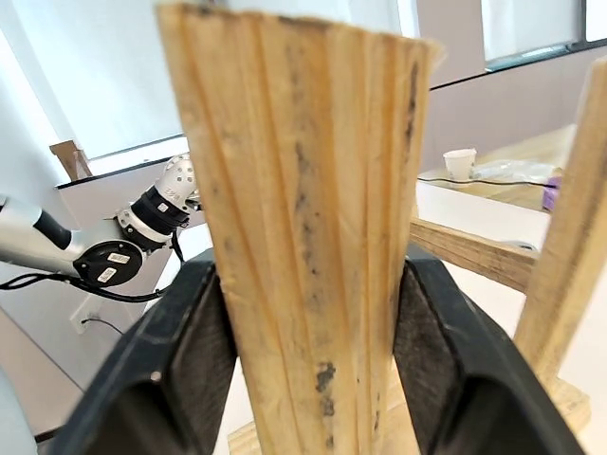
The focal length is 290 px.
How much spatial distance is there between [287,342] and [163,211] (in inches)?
13.60

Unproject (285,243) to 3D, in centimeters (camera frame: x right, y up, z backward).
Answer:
(-0.5, -0.1, -6.0)

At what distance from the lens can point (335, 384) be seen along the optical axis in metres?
0.07

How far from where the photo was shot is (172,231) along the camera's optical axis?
37.8 centimetres

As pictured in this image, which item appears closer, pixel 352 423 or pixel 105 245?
pixel 352 423

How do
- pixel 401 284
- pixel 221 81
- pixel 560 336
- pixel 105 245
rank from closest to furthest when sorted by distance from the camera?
pixel 221 81 → pixel 401 284 → pixel 560 336 → pixel 105 245

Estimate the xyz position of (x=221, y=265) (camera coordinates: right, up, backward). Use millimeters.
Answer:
(-19, -6, -63)

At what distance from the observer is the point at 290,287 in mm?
63

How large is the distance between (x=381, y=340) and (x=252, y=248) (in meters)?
0.04

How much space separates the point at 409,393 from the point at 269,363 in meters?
0.03

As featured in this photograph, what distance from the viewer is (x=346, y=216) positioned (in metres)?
0.06

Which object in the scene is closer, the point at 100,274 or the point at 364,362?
the point at 364,362

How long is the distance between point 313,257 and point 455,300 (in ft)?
0.10

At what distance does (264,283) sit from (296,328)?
1.4 centimetres

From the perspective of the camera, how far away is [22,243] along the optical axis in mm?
299

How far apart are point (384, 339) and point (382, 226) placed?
3.2 cm

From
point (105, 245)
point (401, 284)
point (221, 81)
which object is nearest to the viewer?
point (221, 81)

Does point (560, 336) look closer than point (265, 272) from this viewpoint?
No

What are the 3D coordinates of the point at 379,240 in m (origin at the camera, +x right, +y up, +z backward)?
(0.016, -0.001, -0.064)

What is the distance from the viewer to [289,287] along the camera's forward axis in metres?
0.06

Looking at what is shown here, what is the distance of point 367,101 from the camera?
0.06 metres

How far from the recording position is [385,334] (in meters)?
0.07

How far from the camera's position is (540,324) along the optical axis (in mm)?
108
